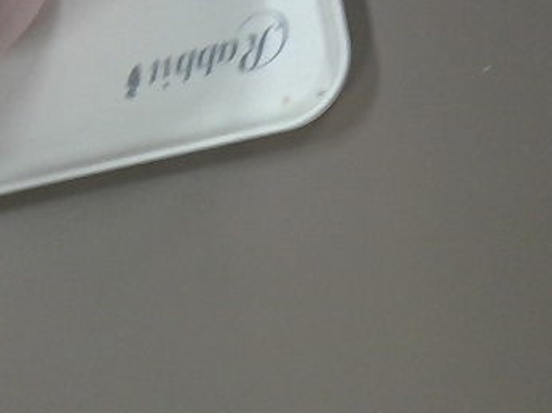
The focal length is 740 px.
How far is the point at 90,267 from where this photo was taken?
38.3 centimetres

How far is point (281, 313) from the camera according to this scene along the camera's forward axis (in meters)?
0.352

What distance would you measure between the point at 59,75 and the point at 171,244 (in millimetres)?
107

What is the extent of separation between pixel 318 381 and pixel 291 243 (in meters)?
0.066

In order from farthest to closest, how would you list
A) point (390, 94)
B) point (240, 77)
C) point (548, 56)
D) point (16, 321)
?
point (16, 321) → point (240, 77) → point (390, 94) → point (548, 56)

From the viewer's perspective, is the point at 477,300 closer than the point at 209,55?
Yes

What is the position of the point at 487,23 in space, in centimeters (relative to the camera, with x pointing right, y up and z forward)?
(9.2, 8.0, 32.4)

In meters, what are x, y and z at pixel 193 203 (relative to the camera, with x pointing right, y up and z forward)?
(-0.040, 0.002, 0.366)

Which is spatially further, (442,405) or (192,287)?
(192,287)

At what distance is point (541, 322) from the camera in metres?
0.318

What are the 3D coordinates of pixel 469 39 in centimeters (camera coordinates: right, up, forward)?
(8.5, 7.4, 32.6)

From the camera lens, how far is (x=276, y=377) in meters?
0.351

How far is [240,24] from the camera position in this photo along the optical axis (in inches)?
14.20

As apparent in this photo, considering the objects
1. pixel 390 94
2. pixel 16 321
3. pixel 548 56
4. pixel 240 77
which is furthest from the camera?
pixel 16 321

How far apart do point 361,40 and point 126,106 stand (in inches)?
4.83

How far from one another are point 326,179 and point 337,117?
29 mm

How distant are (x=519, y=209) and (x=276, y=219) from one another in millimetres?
110

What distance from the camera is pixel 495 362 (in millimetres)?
323

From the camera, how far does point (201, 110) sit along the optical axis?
0.366 m

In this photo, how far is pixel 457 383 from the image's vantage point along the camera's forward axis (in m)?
0.327

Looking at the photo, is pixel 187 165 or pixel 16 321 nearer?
pixel 187 165

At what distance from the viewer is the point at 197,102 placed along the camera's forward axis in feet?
1.204
